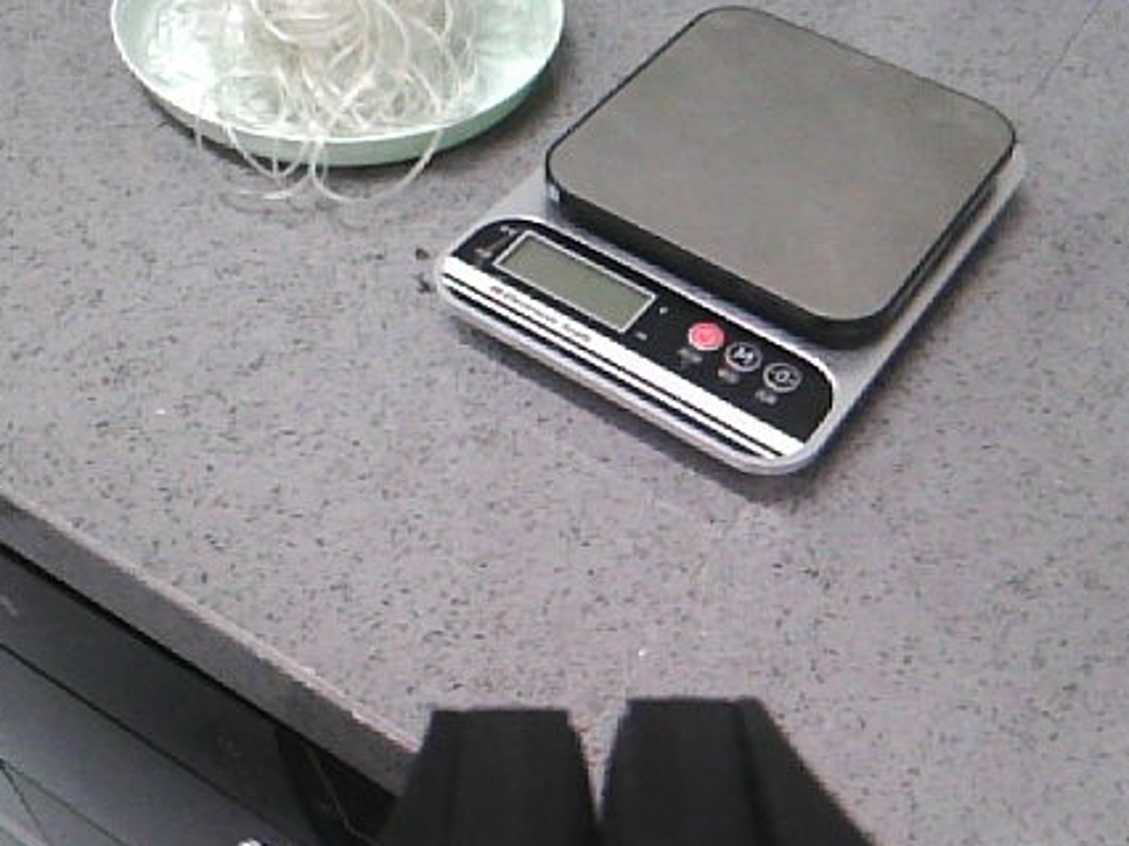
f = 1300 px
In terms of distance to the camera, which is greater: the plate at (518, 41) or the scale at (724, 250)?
plate
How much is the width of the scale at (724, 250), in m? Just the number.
0.142
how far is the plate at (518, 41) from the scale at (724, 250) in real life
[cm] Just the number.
16.9
